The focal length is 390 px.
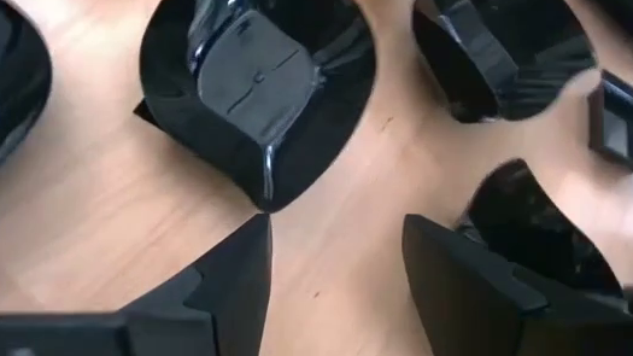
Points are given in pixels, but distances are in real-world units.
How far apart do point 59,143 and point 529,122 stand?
0.847 ft

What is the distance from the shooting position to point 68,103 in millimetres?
146

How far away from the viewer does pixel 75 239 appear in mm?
136

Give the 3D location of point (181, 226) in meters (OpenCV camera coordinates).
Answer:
(-0.053, 0.019, 0.152)

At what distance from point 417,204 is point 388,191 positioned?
0.057ft

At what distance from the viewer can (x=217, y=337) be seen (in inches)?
2.65

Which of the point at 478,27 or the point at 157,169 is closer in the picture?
the point at 157,169

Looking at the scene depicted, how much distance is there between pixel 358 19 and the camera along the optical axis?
0.158 m

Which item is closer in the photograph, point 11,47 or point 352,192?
point 11,47

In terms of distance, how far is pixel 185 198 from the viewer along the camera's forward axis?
155mm

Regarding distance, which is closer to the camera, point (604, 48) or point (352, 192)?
point (352, 192)

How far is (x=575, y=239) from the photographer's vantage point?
0.184 m

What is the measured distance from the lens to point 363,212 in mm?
187

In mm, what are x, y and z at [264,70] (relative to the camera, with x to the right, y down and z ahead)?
(-22, -45, 163)

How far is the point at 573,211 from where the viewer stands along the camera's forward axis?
0.810 feet

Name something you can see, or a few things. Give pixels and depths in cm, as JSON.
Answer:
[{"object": "leaf-shaped plate", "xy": [258, 69], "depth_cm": 16.2}]

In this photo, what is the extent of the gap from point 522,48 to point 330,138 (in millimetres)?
146
